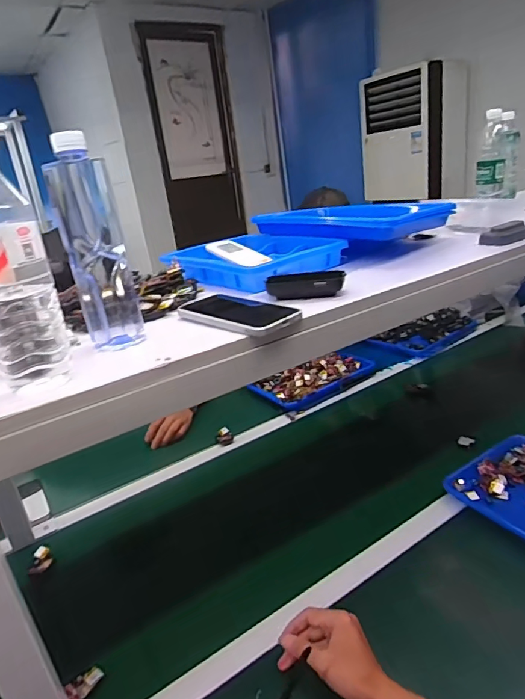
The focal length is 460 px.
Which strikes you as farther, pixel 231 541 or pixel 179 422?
pixel 231 541

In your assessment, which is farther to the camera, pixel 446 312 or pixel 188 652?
pixel 446 312

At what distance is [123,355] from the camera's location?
1.638 ft

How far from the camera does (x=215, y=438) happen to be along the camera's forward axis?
1.07 m

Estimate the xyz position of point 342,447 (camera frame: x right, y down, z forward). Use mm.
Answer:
(272, 336, 1565)

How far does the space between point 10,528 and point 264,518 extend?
86.6 cm

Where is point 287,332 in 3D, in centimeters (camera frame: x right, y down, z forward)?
(2.9, -2.0, 53.0)

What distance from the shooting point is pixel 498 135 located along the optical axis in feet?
3.51

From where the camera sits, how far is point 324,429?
1.57 meters

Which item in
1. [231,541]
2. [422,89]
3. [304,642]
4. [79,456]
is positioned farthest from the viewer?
[422,89]

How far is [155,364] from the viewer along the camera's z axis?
0.47 metres

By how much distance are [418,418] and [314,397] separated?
53.4cm

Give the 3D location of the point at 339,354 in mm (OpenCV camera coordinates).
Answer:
(225, 15, 1343)

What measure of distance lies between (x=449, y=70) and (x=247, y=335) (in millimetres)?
2382

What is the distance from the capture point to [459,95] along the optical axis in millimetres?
2261

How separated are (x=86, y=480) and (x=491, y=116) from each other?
4.149ft

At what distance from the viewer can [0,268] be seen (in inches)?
15.18

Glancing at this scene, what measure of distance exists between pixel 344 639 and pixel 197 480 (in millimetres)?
994

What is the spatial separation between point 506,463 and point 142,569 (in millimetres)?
993

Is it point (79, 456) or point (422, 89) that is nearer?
point (79, 456)

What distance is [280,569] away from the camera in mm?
851

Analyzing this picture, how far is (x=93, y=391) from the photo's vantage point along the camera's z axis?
0.44 m

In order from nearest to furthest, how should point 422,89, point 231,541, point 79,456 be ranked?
point 79,456 < point 231,541 < point 422,89
